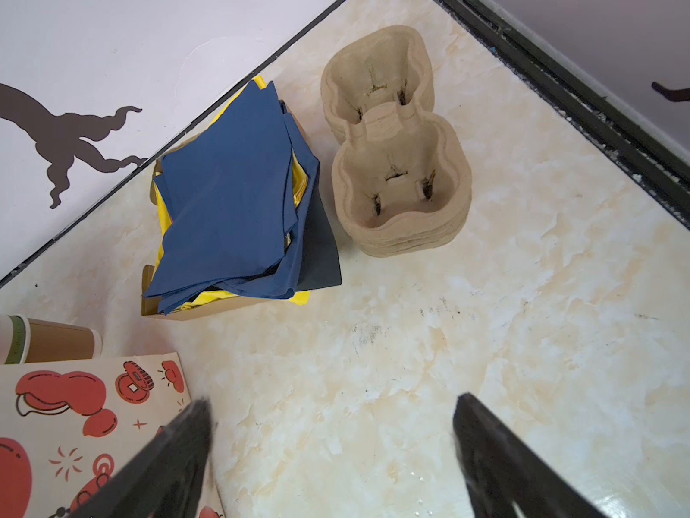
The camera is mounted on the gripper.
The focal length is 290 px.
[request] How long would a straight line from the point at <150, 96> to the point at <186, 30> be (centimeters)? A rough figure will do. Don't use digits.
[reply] eleven centimetres
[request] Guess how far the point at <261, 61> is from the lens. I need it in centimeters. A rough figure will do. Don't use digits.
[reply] forty-seven centimetres
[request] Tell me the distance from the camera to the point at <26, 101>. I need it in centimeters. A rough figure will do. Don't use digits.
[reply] thirty-nine centimetres
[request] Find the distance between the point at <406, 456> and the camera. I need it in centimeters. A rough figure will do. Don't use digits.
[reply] twenty-six centimetres
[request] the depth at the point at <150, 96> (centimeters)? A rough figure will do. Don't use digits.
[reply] forty-five centimetres
